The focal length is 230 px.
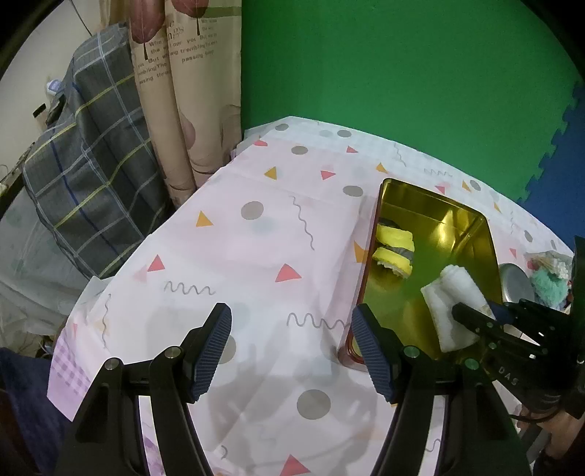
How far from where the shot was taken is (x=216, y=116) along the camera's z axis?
0.382 meters

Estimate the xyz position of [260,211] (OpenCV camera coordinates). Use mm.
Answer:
(-43, -52, 305)

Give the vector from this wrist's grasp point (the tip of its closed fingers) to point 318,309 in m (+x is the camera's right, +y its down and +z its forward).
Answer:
(0.028, 0.027, 0.095)

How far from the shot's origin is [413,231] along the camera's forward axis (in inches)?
11.12

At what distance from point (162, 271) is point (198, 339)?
21.1 cm

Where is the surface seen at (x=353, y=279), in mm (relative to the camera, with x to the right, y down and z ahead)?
(69, 34, 244)

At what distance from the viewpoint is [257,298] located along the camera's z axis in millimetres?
233

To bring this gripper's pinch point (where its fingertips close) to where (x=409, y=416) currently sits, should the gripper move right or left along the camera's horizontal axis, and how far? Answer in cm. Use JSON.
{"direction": "right", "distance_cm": 3.4}

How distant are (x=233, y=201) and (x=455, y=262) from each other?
329 millimetres

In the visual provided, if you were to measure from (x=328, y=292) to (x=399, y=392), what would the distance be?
0.577ft

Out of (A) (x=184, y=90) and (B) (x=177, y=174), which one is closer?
(A) (x=184, y=90)

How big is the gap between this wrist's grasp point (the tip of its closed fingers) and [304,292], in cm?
10.7

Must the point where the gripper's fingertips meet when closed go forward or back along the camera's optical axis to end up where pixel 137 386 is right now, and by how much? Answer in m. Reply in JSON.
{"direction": "back", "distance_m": 0.072}

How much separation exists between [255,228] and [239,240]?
1.05 inches

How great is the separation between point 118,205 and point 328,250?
0.555 m

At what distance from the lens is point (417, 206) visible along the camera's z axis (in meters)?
0.289

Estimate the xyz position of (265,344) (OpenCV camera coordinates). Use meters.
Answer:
(-0.025, 0.092, 0.206)

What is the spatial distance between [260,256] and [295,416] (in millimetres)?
178

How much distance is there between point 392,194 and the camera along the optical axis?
0.954ft

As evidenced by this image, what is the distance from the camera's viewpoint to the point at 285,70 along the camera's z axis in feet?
1.364

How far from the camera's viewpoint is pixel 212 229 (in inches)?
11.34

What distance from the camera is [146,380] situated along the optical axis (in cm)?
6.1

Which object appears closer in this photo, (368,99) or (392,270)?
(392,270)

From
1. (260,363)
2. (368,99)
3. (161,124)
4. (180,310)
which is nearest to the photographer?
(260,363)

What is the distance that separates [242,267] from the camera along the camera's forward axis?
0.255m

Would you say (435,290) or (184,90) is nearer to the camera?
(435,290)

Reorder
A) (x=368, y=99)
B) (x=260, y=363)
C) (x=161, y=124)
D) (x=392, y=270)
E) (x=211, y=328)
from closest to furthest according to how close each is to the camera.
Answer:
(x=211, y=328)
(x=260, y=363)
(x=392, y=270)
(x=161, y=124)
(x=368, y=99)
